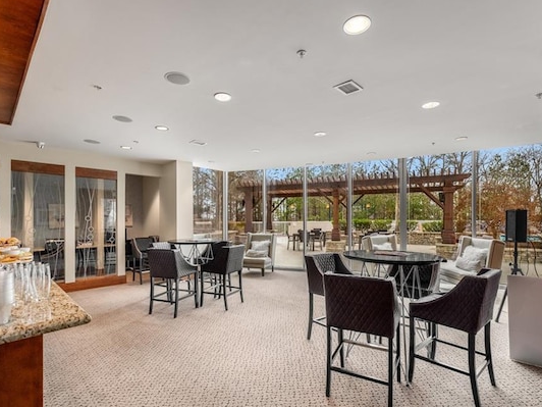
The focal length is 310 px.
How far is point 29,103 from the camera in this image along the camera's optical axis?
3.28m

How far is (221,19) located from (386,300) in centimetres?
209

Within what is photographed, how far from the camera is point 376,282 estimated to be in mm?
2136

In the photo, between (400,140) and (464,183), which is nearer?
(400,140)

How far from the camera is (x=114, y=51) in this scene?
2.28 m

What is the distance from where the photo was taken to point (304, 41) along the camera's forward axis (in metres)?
2.16

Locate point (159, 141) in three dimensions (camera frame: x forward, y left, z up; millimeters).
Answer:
(4959, 1748, 972)

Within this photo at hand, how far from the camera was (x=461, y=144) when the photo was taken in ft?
16.5

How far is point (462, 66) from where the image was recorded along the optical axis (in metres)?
2.52

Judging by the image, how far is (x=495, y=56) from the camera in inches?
92.9

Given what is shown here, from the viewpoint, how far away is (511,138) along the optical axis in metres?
4.71

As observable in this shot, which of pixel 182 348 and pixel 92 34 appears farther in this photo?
pixel 182 348

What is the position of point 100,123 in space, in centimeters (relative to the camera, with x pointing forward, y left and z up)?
(403, 217, 101)

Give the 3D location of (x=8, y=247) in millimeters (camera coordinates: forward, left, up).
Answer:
(3136, 2609, -437)

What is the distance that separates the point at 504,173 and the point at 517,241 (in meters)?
1.87

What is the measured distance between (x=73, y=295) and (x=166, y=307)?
205 centimetres

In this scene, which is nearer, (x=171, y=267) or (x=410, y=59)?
(x=410, y=59)

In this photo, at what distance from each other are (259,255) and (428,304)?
4.99 m

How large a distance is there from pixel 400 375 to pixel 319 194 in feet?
17.7

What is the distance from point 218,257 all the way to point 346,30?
11.4ft

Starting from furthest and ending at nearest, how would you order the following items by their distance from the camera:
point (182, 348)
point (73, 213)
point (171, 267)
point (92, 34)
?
point (73, 213), point (171, 267), point (182, 348), point (92, 34)

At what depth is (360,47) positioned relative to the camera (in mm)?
2239

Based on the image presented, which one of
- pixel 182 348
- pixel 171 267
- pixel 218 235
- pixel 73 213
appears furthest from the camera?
pixel 218 235
